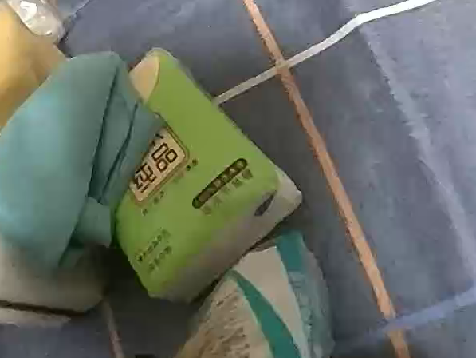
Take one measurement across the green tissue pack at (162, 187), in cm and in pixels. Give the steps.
Real size: about 4.6 cm
Edge pixels: (116, 232), (231, 121)
Size in the image = sqrt((231 - 116)^2 + (232 - 121)^2) = 160 px
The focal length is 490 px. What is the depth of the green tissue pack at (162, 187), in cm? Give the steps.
Depth = focal length * real size / size in the image = 490 * 4.6 / 160 = 14.1 cm
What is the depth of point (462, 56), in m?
0.133
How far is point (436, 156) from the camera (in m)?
0.132
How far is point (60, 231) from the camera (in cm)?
12.9
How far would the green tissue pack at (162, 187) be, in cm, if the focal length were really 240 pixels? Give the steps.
Depth = focal length * real size / size in the image = 240 * 4.6 / 160 = 6.9 cm
